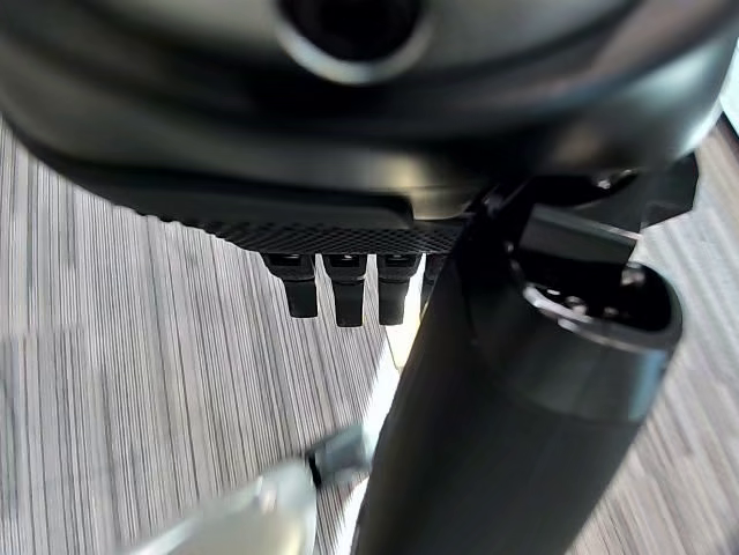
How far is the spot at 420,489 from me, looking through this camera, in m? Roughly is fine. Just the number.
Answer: 0.08
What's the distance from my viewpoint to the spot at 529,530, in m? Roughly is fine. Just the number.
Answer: 0.07
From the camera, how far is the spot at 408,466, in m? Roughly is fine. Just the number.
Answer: 0.08
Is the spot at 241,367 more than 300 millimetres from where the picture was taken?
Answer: Yes.
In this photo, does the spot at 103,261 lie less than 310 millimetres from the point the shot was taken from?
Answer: No.
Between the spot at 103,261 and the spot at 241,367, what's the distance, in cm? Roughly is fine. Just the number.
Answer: 33
